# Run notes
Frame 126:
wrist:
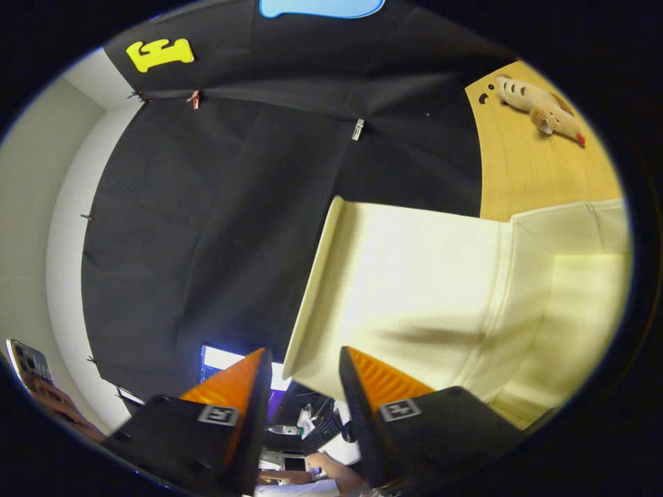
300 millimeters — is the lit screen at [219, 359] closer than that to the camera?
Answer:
no
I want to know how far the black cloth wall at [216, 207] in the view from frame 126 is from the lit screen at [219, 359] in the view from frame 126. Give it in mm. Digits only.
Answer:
614
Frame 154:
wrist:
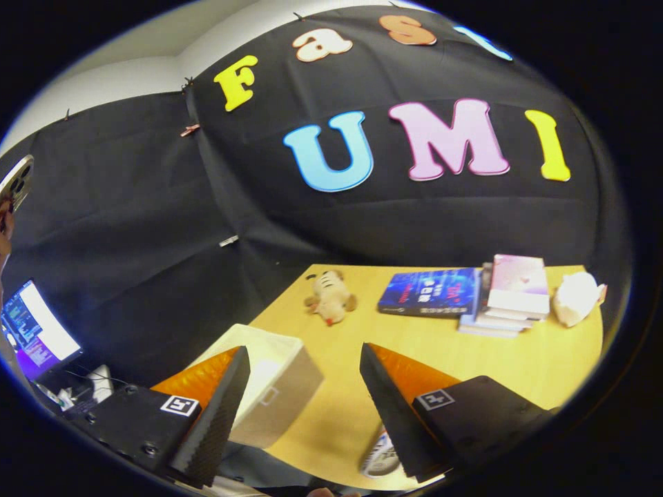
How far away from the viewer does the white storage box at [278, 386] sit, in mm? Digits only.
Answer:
292
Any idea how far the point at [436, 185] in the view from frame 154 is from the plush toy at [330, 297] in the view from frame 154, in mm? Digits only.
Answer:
544
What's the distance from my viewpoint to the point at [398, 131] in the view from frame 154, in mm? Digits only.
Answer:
636
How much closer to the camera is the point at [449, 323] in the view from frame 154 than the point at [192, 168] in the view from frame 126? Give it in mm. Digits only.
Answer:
229
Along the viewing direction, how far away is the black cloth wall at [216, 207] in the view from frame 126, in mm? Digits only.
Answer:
739
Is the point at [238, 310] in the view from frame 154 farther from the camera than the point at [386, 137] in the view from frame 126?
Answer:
yes
